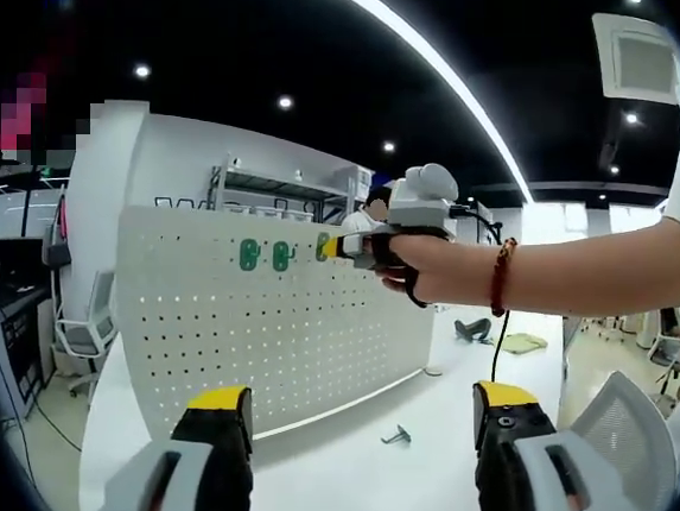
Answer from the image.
The spot at (224,234) is at a depth of 32 centimetres.
The z-distance from the camera to the table seen at (363,479) is 26 centimetres.
The real-world distance between the spot at (224,234) and the spot at (310,477) is approximately 37 centimetres.
